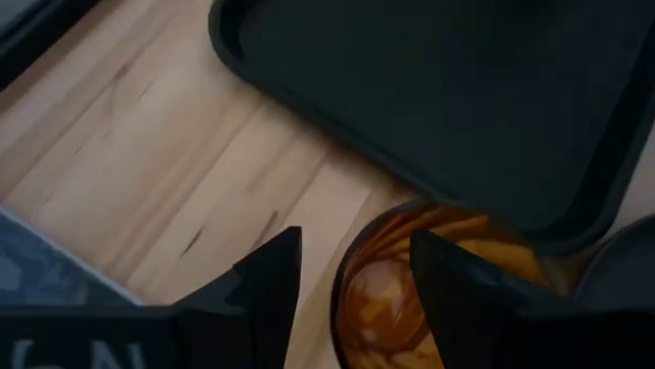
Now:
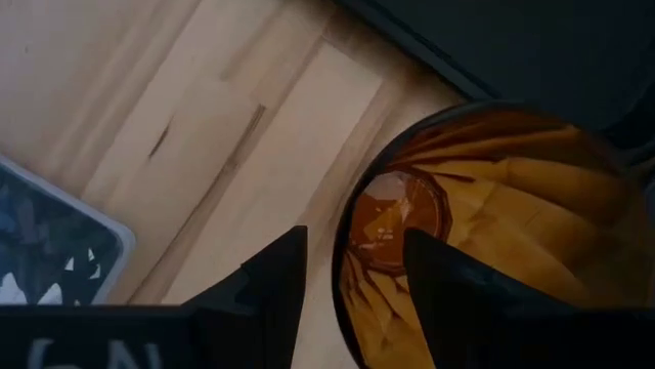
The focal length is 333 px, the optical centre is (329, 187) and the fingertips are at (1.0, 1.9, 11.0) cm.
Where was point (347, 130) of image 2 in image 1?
[343, 229]
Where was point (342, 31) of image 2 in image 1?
[337, 156]
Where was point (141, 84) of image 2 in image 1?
[184, 197]
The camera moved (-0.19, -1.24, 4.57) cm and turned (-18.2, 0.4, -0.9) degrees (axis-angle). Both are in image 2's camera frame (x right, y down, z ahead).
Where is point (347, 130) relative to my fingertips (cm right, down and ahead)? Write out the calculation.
Same point in image 1: (343, 229)
Lens distortion: small
Without the rotation = (343, 229) rotated by (18.2, -0.4, 0.9) degrees = (341, 122)
Parallax in y = 122 − 130 = -8 px, too small to triangulate
Estimated depth ≈ 19.0 cm
Right of the camera = (x − centre x) × depth / focal length = (347 − 329) × 19.0 / 333 = 1.0 cm
Down from the camera = (y − centre y) × depth / focal length = (130 − 187) × 19.0 / 333 = -3.3 cm
Offset = (right, down, depth) − fingertips = (1.0, -3.3, 19.0) − (1.0, 1.9, 11.0) = (0.0, -5.2, 8.0) cm
Would the fingertips close on that exact spot? no
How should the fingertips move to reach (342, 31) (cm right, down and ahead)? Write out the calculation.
Same point in image 1: (337, 156)
Lens distortion: small, but the parallax is too slight for a reliable depth
Estimated depth ≈ 19.1 cm
Right of the camera = (x − centre x) × depth / focal length = (342 − 329) × 19.1 / 333 = 0.7 cm
Down from the camera = (y − centre y) × depth / focal length = (31 − 187) × 19.1 / 333 = -8.9 cm
Offset = (right, down, depth) − fingertips = (0.7, -8.9, 19.1) − (1.0, 1.9, 11.0) = (-0.3, -10.8, 8.1) cm
Would the fingertips close on that exact spot? no
